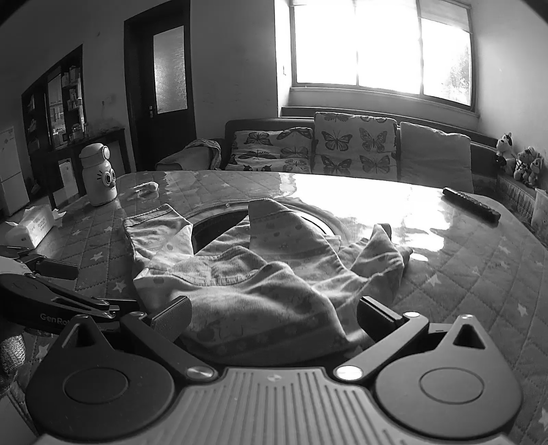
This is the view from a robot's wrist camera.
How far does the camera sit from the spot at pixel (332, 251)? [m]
Approximately 0.31 m.
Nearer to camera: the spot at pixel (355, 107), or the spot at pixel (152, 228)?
The spot at pixel (152, 228).
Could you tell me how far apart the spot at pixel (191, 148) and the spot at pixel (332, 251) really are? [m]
Approximately 1.64 m.
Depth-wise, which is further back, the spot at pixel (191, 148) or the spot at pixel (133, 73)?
The spot at pixel (133, 73).
